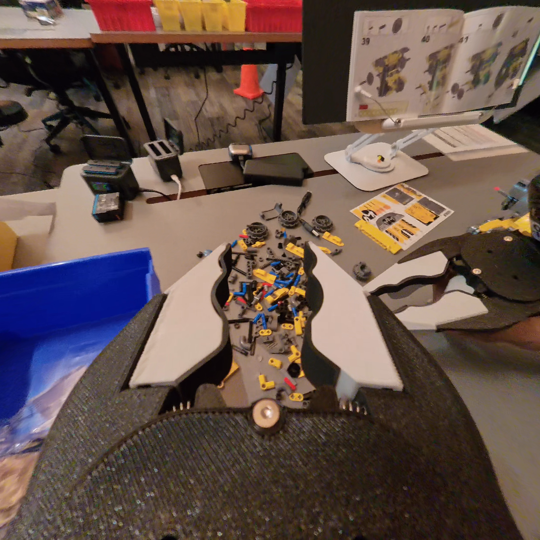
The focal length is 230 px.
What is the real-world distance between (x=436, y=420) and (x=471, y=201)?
2.097 feet

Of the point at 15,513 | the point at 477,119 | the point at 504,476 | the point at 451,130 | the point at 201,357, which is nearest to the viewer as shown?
the point at 201,357

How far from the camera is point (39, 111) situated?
221.1 cm

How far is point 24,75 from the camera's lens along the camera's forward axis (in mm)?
1100

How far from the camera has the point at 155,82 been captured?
284.7cm

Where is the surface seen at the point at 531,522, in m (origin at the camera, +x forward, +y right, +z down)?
(0.209, 0.241, 0.233)

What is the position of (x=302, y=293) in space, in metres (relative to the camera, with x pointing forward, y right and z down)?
(0.330, 0.048, 0.034)

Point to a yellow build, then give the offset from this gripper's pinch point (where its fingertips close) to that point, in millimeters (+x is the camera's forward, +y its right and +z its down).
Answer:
(508,223), offset (199, 371, -57)

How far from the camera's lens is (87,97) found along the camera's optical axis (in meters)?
2.462

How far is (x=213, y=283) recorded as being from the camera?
0.099 m

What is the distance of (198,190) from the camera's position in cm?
47.2

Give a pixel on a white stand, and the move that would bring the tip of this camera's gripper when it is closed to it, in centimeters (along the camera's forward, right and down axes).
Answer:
(377, 166), offset (39.5, 25.9, -23.5)

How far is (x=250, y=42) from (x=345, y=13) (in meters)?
1.317

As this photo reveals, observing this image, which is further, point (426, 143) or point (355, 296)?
point (426, 143)

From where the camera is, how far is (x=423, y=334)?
312 mm

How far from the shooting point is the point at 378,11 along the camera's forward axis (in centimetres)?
31.4

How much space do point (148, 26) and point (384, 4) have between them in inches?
54.01

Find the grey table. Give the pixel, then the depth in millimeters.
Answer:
(187, 231), 401 millimeters

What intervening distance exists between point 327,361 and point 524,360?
404mm

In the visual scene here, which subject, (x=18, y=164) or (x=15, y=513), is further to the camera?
(x=18, y=164)
